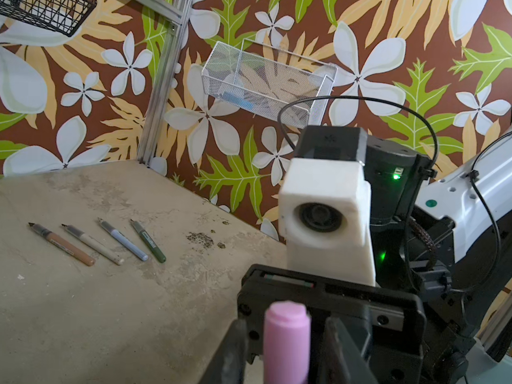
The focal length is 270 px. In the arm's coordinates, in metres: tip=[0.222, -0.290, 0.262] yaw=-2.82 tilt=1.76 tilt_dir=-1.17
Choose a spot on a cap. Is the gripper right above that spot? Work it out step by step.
Cap: pixel (285, 319)
Where the gripper would land: below the picture
Gap right in the picture ≈ -0.008 m
Gap up in the picture ≈ -0.017 m (measured in the arm's xy plane; from this camera angle, the point appears above the landing spot)
Picture right, in the arm's axes = (cos(yaw), sin(yaw)) = (cos(-2.82), sin(-2.82)) = (-0.949, -0.316)
Picture up, in the arm's axes = (-sin(yaw), cos(yaw)) = (0.316, -0.949)
Move = gap right × picture right + gap up × picture up = -0.008 × (-0.949, -0.316) + (-0.017) × (0.316, -0.949) = (0.002, 0.019) m
New position = tip + move = (0.222, -0.290) + (0.002, 0.019) = (0.224, -0.271) m
Distance to move = √(0.002² + 0.019²) = 0.019 m
Lined up (within 0.02 m)? 0.019 < 0.02, so yes
